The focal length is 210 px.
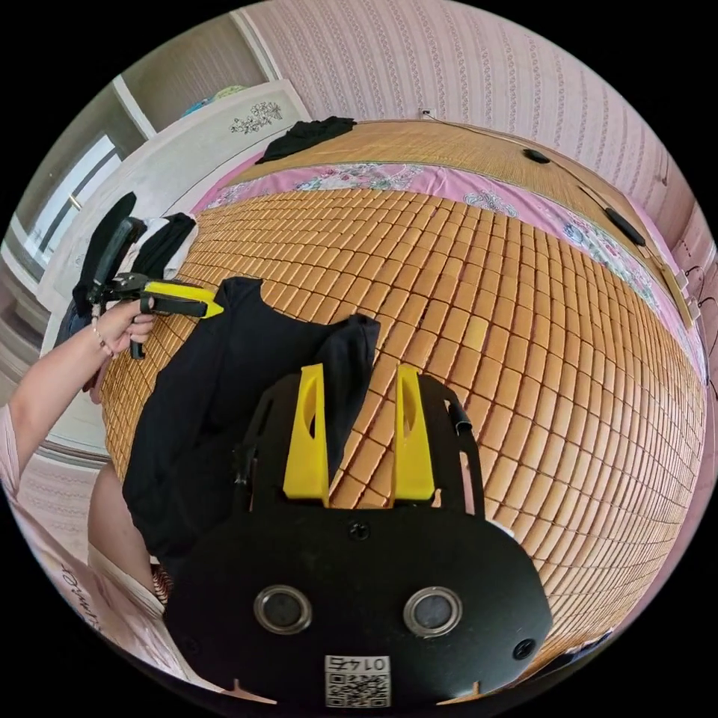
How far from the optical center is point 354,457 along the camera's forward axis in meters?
0.175

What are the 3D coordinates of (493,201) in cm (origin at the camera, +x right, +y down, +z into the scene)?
(23.2, -28.7, 25.3)

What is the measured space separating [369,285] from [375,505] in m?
0.227

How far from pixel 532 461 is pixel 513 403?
56 millimetres

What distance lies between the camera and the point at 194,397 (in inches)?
8.76

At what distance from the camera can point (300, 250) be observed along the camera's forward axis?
0.939 ft

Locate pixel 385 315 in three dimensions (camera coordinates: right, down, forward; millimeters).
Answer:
(26, -52, 214)

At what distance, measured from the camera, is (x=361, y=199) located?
310 millimetres

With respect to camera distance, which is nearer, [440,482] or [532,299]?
[440,482]

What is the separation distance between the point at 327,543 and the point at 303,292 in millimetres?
260

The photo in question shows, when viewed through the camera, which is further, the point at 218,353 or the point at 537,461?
the point at 218,353

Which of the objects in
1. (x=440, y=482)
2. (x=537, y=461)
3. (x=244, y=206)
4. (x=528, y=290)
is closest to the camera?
(x=440, y=482)

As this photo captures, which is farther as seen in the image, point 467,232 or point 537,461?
point 467,232

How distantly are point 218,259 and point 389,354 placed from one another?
41.6cm

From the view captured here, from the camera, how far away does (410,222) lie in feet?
0.851

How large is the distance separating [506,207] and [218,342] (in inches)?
19.88

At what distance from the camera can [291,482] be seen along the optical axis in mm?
60

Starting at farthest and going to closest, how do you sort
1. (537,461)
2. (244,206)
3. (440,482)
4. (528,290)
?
(244,206) > (528,290) > (537,461) > (440,482)

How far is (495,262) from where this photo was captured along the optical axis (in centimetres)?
20.9

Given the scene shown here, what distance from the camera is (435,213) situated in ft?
0.847

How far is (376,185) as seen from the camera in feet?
1.057

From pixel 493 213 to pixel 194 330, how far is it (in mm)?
506

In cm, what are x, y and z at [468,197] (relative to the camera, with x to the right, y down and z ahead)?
(18.9, -29.5, 26.6)
